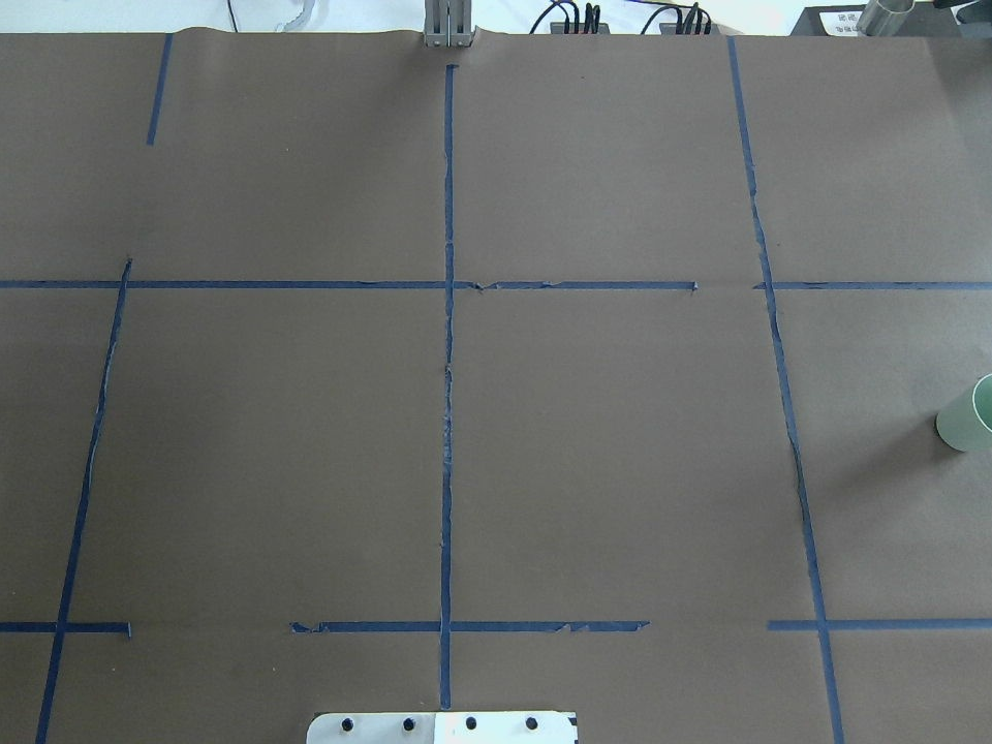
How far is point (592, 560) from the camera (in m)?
0.79
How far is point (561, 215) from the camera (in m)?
0.93
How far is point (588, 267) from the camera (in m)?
0.91
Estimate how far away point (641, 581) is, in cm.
77.2
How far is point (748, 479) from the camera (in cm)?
81.7
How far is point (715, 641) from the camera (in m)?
0.76
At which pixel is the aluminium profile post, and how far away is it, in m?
(446, 24), 0.992 m
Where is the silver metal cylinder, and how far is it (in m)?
(880, 19), 1.076 m
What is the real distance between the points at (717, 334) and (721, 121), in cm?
31.9
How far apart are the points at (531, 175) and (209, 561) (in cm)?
62.0
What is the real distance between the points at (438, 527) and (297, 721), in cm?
23.9
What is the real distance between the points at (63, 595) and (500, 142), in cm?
76.0
